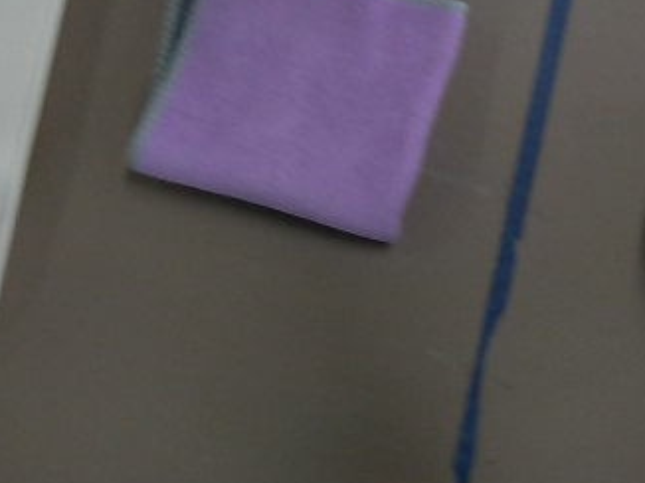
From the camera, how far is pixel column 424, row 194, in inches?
roughly 17.1 in
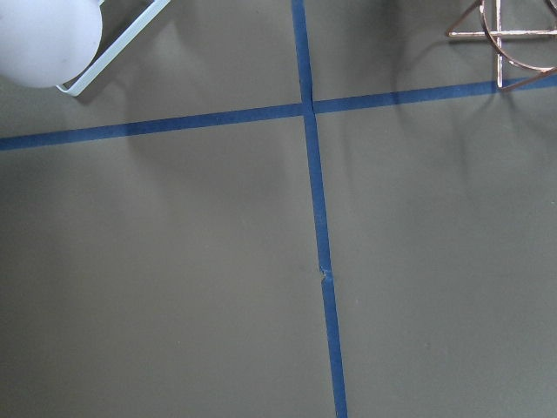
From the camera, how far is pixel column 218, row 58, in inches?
roughly 12.6 in
